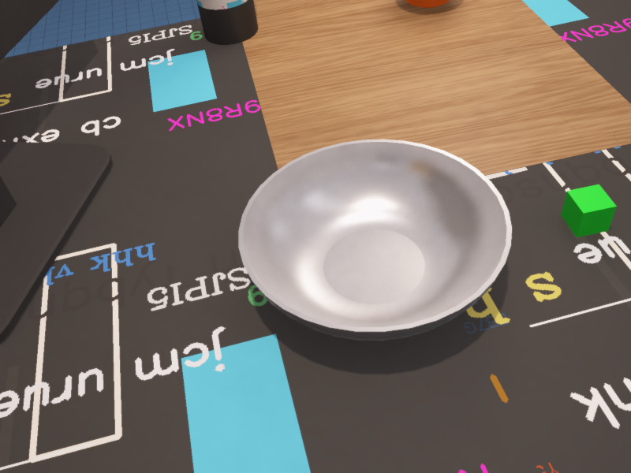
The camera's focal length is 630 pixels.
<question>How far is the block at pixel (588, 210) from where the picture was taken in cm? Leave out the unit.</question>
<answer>42.4</answer>
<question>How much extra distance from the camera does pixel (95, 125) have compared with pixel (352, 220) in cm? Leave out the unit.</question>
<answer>12.9</answer>
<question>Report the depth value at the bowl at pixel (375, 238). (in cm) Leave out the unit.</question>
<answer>45.1</answer>
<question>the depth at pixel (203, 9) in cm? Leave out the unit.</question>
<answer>66.0</answer>
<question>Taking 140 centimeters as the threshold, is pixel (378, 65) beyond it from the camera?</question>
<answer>no</answer>
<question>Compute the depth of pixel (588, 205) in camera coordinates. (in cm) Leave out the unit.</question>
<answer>42.8</answer>
